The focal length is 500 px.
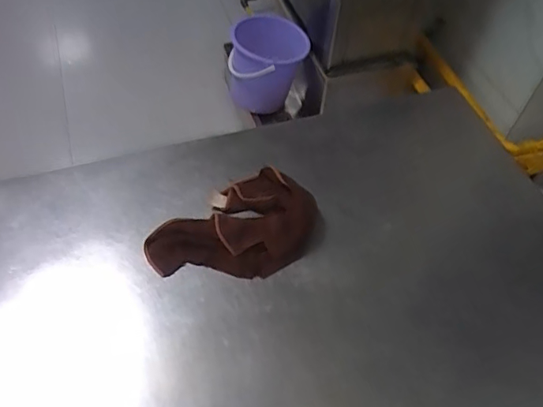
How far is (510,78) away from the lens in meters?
1.712

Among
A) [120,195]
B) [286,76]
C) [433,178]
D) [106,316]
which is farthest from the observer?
[286,76]

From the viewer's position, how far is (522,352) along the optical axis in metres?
0.649

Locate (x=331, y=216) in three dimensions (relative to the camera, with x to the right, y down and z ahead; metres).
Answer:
(0.090, 0.020, 0.771)

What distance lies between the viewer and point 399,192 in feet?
2.677

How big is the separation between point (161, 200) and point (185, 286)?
154 millimetres

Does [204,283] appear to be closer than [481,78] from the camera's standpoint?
Yes

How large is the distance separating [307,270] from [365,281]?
0.078 metres

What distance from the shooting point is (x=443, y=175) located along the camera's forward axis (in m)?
0.816

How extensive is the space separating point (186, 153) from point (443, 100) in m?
0.435

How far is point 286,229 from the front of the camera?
26.19 inches

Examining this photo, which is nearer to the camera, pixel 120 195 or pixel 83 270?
pixel 83 270

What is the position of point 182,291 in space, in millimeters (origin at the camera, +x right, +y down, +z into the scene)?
(-115, 114, 636)

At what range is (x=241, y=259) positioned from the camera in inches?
26.34

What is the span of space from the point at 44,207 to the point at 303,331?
1.309 ft

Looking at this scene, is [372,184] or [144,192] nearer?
[144,192]

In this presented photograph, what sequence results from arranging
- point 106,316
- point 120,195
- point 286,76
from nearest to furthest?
1. point 106,316
2. point 120,195
3. point 286,76

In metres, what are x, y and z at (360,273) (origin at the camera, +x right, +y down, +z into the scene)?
(0.118, 0.094, 0.674)

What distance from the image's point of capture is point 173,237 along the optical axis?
657 mm

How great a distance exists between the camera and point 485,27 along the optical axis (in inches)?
71.83

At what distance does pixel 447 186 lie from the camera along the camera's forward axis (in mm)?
807

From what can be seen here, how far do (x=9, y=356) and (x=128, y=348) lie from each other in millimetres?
143

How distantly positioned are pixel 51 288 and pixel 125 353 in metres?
0.138
